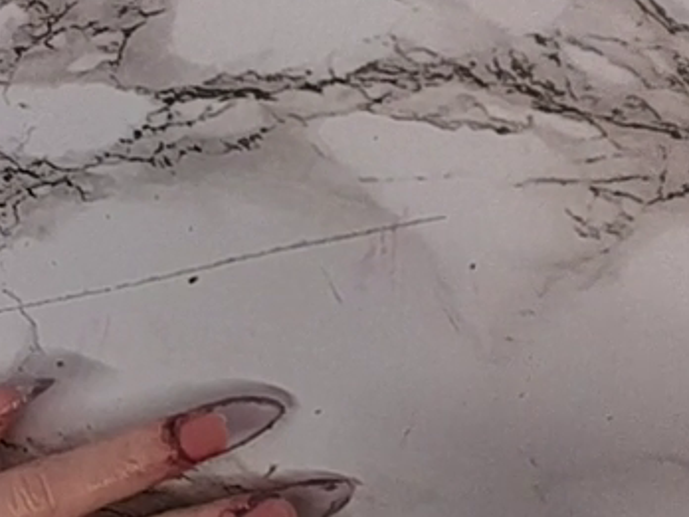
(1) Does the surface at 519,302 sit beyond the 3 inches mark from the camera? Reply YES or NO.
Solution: YES.
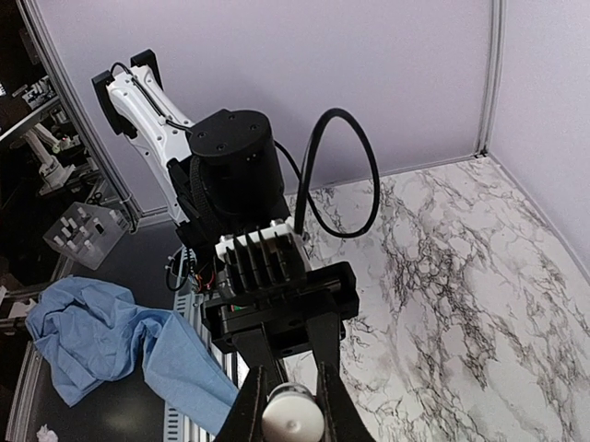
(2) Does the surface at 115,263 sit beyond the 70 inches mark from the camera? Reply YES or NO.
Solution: NO.
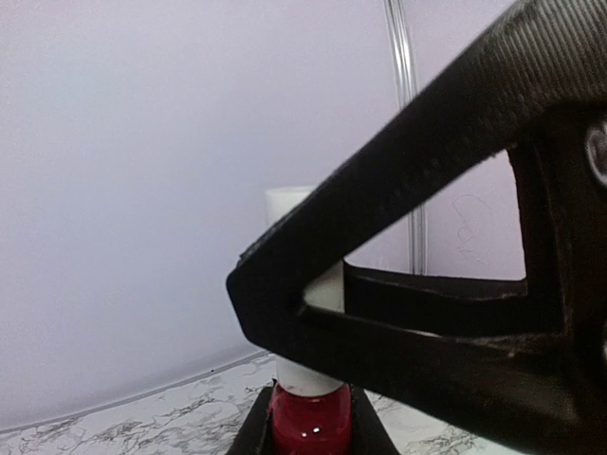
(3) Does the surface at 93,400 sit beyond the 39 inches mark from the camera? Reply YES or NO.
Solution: NO.
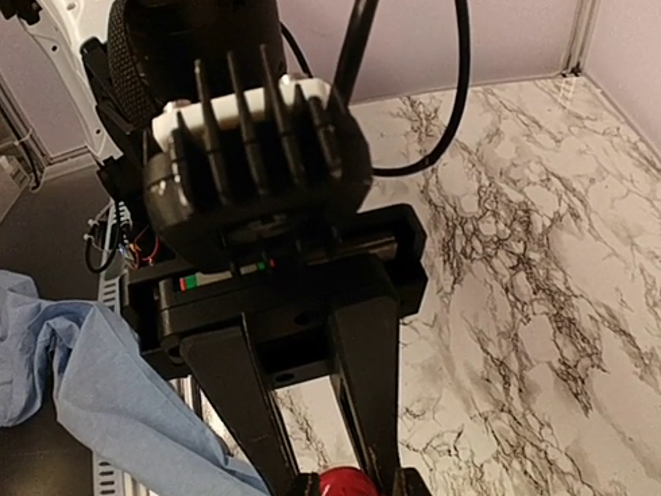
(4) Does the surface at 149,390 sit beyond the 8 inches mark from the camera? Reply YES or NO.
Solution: YES.
